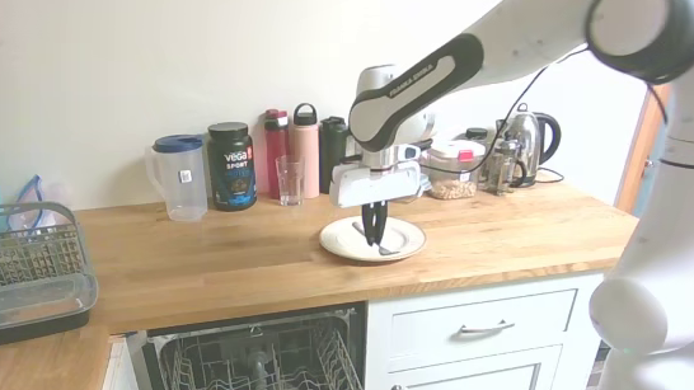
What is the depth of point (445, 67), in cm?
70.2
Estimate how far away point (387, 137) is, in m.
0.801
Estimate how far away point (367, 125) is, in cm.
80.5
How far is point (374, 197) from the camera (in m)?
0.995
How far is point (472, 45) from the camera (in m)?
0.672
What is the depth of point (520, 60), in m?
0.668
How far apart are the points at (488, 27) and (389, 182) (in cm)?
36.9
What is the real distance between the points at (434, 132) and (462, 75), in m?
0.181
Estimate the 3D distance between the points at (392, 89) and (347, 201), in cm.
25.2
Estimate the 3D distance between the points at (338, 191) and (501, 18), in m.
0.393
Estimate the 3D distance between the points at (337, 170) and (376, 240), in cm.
18.4
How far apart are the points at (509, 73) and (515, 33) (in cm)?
5.1
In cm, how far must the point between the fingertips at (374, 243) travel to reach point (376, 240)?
1.2
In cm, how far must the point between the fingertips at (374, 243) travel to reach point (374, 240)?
1.7
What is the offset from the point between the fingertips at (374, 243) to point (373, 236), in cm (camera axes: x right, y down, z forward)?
-0.6, -1.2, -2.2
